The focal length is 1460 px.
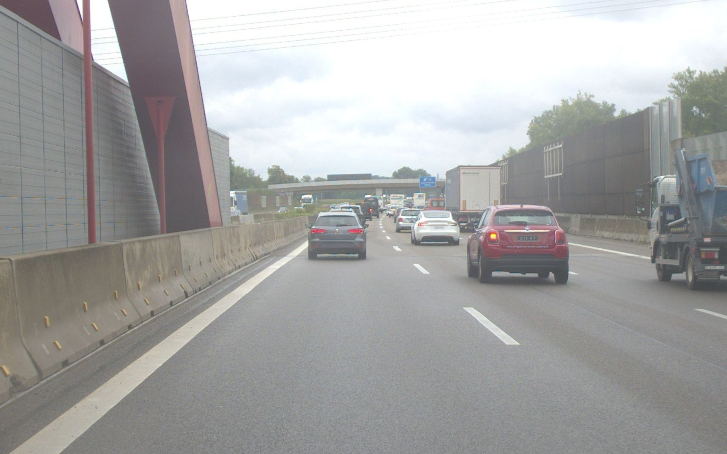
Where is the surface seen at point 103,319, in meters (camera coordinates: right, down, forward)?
(-2.68, 0.95, 15.00)

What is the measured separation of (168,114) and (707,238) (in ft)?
44.1

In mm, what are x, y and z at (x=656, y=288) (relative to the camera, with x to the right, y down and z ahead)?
(5482, 1146, 27408)

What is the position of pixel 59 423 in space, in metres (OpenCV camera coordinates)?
(-2.09, 1.34, 10.01)

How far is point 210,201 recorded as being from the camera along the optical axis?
3863cm

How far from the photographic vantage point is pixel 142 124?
121 feet

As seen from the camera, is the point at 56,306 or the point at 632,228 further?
the point at 632,228

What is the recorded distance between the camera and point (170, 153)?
36545 millimetres

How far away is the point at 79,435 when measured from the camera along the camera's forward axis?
31.7 feet

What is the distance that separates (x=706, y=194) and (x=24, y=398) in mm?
19044

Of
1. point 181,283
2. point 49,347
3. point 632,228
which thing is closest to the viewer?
point 49,347

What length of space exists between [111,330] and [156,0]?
16.9 m

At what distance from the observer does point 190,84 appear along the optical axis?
33.8m

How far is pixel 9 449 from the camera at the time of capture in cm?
903

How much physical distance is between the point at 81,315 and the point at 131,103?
21610 mm

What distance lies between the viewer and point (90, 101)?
2965cm

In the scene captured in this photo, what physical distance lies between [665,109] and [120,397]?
5995 centimetres

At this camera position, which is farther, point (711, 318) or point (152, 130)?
point (152, 130)

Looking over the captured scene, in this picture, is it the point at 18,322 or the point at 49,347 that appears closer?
the point at 18,322

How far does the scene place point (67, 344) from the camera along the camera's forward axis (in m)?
13.0

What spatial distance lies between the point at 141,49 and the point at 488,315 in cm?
1479

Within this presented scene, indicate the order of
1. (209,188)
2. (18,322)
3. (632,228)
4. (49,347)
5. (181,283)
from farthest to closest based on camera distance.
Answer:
(632,228)
(209,188)
(181,283)
(49,347)
(18,322)

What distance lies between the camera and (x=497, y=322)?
19180 millimetres
